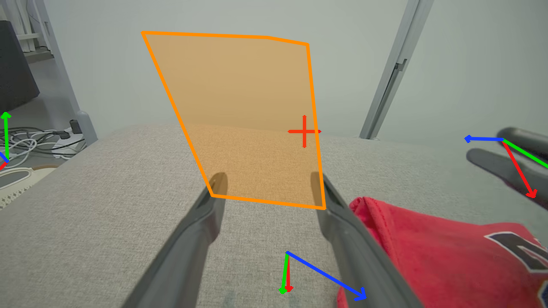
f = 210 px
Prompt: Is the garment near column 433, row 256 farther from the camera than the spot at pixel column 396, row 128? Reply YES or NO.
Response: NO

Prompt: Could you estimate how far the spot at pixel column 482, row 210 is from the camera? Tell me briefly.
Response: 26.6 cm from the camera.

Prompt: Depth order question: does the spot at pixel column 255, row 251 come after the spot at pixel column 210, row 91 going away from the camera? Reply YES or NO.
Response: NO

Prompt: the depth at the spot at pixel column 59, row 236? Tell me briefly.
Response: About 18.7 cm from the camera.

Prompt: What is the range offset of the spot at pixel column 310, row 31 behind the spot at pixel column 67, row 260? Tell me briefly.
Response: Roughly 40.5 cm.

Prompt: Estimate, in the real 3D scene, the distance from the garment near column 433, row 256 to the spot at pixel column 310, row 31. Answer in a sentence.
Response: It's about 60.3 cm.

